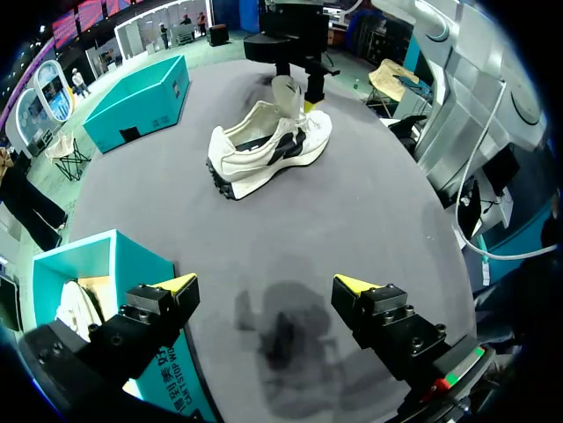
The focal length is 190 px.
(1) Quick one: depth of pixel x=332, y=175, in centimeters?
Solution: Roughly 35.6cm
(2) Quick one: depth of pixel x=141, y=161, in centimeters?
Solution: Roughly 36.9cm
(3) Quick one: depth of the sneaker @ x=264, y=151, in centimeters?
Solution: Roughly 27.8cm
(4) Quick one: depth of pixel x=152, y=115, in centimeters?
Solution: Roughly 37.6cm
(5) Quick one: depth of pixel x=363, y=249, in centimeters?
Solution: Roughly 28.5cm
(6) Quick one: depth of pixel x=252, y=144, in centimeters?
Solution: Roughly 32.6cm
